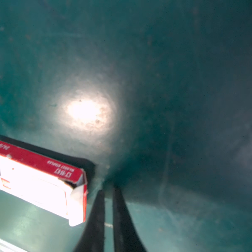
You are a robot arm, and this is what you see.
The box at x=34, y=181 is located 4.7 centimeters from the end effector's fingertips.
